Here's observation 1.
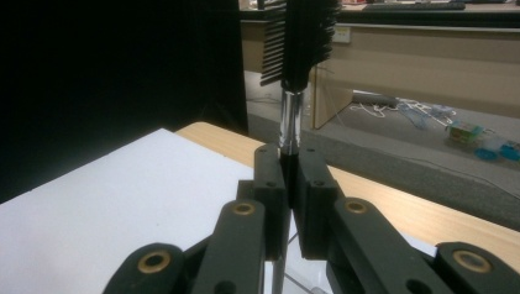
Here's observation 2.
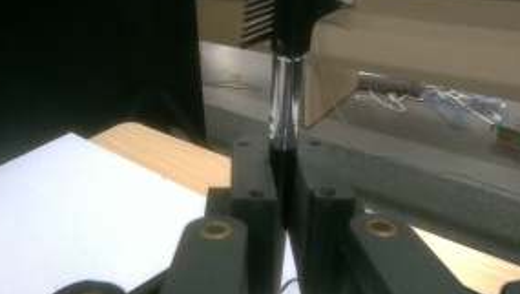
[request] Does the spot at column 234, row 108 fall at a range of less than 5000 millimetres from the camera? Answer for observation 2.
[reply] yes
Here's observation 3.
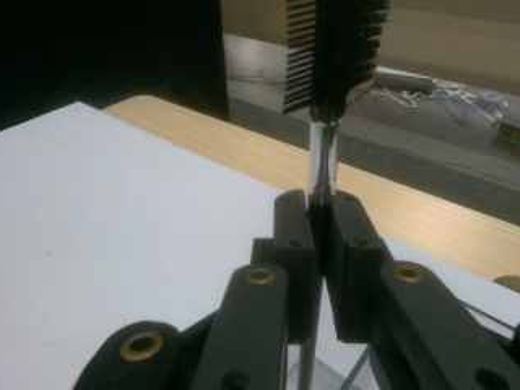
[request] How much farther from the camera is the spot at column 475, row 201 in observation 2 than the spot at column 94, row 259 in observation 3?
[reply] 1212 millimetres
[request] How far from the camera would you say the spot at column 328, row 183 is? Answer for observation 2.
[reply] about 81 millimetres
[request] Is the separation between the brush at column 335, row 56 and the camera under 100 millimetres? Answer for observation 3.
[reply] yes
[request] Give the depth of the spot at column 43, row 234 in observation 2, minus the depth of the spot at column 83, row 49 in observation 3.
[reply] -592 millimetres
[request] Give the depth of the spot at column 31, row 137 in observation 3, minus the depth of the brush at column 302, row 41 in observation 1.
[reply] 354 millimetres
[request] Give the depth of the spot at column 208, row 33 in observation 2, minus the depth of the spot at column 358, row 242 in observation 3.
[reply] 1902 millimetres
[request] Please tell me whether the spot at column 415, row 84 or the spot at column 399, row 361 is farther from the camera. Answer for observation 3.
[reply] the spot at column 415, row 84
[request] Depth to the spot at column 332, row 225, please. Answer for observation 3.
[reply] about 90 millimetres
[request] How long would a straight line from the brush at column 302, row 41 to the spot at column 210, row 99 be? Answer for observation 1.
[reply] about 1377 millimetres
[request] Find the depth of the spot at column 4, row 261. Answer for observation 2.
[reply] about 355 millimetres
